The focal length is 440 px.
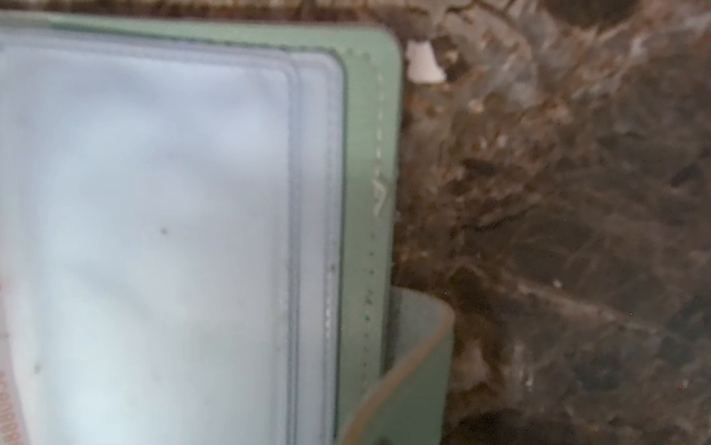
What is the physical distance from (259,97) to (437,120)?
0.03 meters

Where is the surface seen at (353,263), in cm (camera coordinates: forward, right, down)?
(7.9, 0.0, 0.7)

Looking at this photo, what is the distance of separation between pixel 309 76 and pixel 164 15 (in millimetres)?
30

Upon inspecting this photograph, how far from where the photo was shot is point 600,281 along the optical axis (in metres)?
0.08

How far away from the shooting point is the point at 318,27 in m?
0.08

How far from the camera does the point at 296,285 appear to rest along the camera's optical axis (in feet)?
0.26

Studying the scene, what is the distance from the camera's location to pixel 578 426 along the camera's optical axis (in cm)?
8.8

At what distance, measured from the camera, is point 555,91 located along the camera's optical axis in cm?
7.9

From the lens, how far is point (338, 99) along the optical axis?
0.07 meters

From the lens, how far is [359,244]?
7.9 cm

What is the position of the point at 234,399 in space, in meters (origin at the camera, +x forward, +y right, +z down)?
(0.082, -0.023, 0.032)

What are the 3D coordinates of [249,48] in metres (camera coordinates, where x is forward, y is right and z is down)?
(0.074, -0.017, -0.026)

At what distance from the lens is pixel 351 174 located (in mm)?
77

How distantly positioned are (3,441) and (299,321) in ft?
0.21

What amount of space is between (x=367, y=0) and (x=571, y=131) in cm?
4.2

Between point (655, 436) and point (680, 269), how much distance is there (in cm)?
3.4

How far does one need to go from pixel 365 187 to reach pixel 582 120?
4.1 cm

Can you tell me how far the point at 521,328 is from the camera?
0.281 feet
